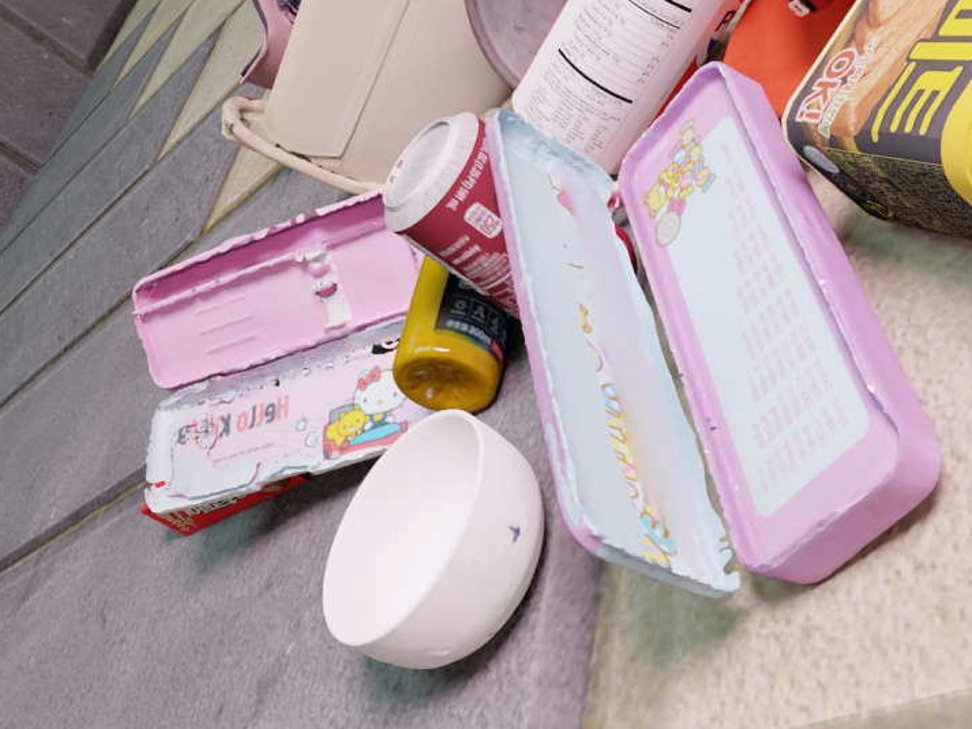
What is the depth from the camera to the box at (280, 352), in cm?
71.6
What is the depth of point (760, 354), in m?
0.396
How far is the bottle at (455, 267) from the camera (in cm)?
66.9
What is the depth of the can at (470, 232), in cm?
57.0
